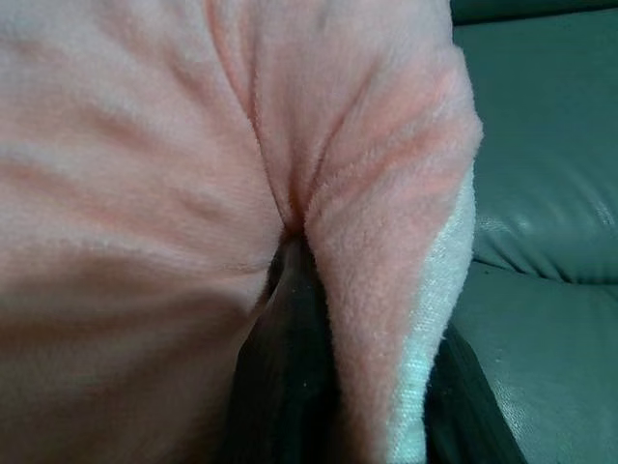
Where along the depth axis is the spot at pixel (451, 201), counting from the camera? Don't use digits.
seven centimetres
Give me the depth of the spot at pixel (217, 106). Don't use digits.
nine centimetres
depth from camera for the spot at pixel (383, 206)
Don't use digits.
seven centimetres
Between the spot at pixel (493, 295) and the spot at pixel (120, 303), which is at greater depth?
the spot at pixel (493, 295)
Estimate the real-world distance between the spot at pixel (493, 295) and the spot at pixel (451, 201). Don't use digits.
twenty-seven centimetres
